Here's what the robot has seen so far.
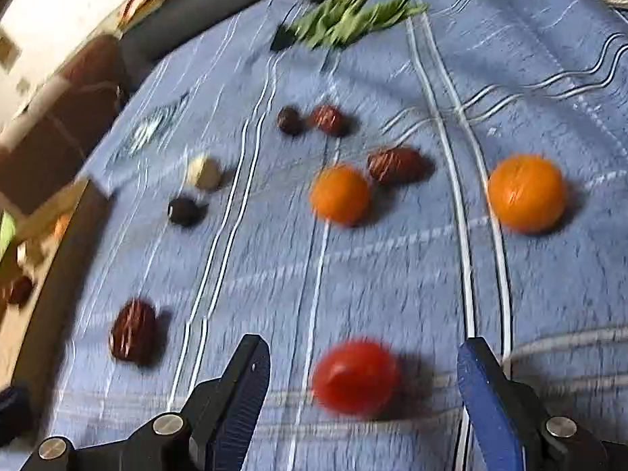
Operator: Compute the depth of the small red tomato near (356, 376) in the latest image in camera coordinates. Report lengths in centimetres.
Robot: 13.1 cm
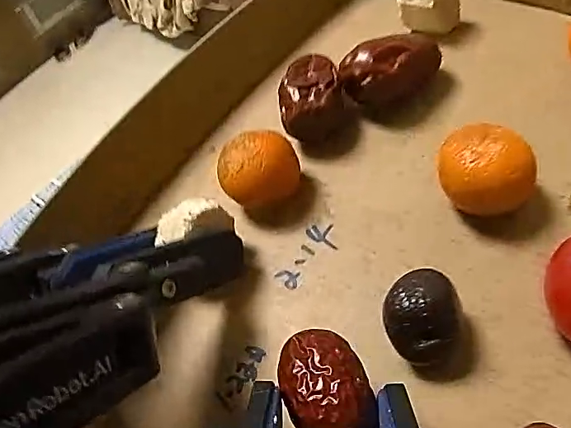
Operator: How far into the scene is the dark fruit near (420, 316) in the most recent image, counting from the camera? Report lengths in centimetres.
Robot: 13.1 cm
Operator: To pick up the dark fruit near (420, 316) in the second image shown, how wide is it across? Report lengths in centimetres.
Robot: 2.1 cm
